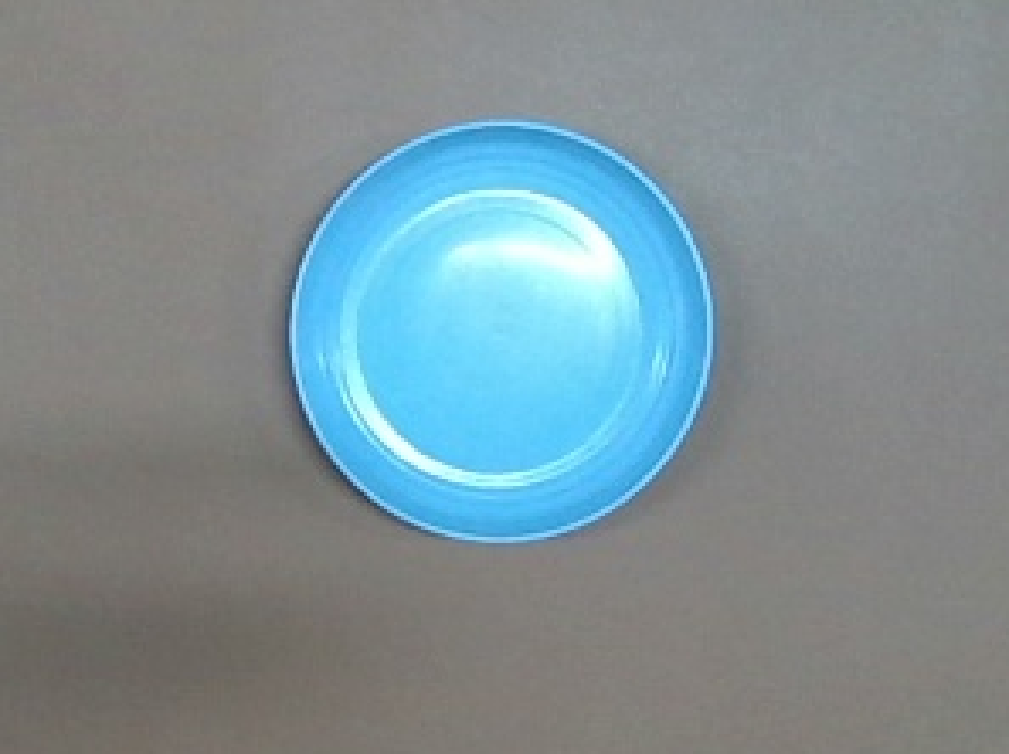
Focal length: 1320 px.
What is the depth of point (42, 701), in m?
0.67
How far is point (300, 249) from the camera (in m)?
0.64
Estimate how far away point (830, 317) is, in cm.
62.9
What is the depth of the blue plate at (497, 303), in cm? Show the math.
True size ~ 19.6 cm
Edges: (502, 123), (502, 541)
Apparent size = 541 - 123 = 418 px
Distance from the camera = focal length * true size / apparent size = 1320 * 19.6 / 418 = 61.9 cm
